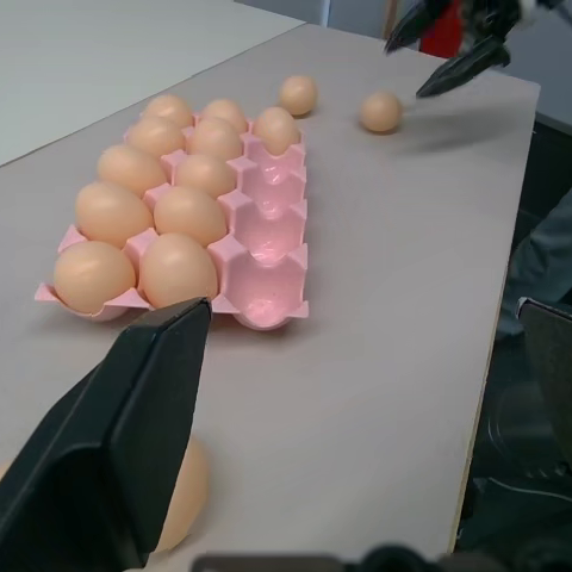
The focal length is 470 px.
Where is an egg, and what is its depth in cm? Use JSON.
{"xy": [94, 273], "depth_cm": 22.5}
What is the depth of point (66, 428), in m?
0.062
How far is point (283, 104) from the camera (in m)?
0.466
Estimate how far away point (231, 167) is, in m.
0.315
